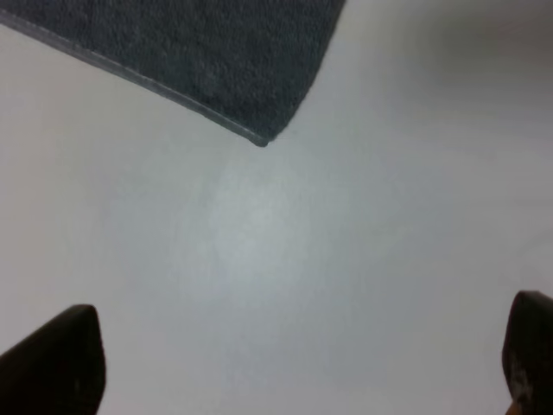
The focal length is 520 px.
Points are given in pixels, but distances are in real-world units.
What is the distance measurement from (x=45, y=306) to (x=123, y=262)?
0.066m

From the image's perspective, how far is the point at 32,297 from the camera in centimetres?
33.6

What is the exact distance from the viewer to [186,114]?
0.283 m

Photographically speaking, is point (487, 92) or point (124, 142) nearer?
point (487, 92)

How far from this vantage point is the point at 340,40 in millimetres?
257

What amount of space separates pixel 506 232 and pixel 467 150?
46 mm

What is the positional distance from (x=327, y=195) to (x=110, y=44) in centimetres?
14.2

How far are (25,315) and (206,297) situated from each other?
12.5cm

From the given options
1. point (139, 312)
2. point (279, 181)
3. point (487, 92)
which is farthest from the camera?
point (139, 312)

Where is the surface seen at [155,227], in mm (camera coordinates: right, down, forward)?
(-69, 13, 304)

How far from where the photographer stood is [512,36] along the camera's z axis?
0.237m

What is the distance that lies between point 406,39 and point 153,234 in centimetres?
17.2

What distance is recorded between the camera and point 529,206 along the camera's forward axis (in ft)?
0.839

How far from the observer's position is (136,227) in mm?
306

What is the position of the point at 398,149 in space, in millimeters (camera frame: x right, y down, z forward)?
(61, -28, 262)

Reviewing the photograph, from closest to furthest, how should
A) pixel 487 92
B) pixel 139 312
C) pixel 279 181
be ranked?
pixel 487 92 → pixel 279 181 → pixel 139 312

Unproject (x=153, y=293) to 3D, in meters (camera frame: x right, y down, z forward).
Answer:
(-0.073, 0.053, 0.317)

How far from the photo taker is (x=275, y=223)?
0.942 ft

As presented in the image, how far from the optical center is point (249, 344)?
0.312m

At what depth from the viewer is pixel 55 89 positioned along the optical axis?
11.51 inches

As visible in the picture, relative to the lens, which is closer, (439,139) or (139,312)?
(439,139)

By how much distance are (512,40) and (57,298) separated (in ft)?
0.959

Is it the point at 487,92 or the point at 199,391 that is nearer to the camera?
the point at 487,92
